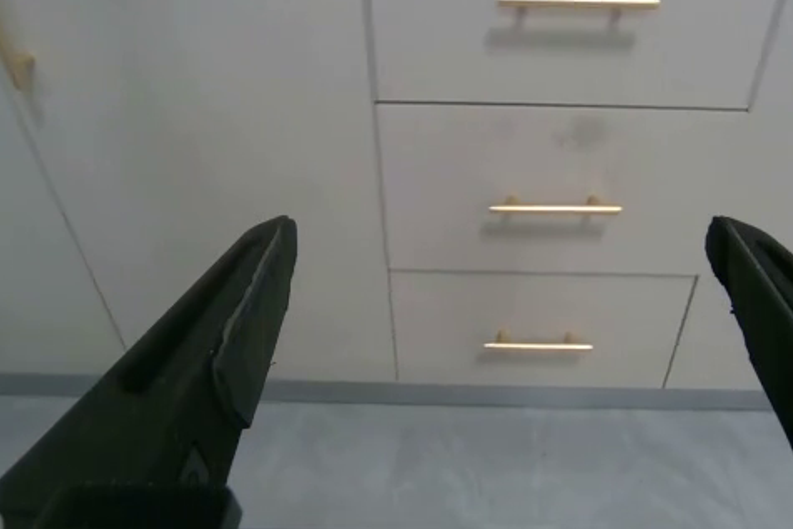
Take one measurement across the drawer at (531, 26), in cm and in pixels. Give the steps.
Actual span ≈ 38.6 cm
Edge pixels: (374, 26), (768, 26)
Apparent span = 768 - 374 = 394 px
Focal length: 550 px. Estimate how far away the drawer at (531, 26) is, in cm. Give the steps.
Distance from the camera = focal length × actual span / apparent span = 550 × 38.6 / 394 = 53.9 cm
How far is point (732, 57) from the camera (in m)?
0.550
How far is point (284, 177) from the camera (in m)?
0.641
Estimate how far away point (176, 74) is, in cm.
56.9
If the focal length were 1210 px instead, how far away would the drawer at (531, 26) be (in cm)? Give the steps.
Distance from the camera = focal length × actual span / apparent span = 1210 × 38.6 / 394 = 118.5 cm
